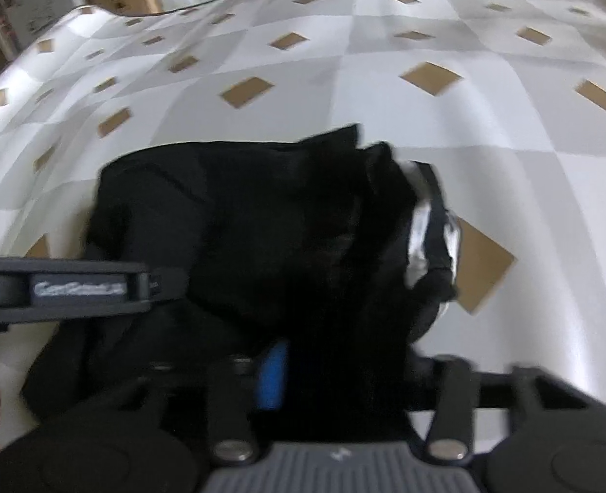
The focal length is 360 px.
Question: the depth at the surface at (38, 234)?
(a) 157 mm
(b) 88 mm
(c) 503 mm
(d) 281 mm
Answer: d

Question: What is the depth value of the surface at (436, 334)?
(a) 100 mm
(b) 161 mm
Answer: b

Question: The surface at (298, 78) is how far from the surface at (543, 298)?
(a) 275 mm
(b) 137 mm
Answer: a

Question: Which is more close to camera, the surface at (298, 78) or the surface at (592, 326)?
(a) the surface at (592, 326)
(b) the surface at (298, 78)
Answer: a

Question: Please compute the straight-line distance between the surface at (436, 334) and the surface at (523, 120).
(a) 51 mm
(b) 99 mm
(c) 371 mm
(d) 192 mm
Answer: d

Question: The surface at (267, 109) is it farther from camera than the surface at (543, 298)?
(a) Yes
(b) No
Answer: a

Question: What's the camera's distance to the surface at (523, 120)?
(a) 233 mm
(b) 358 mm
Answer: a

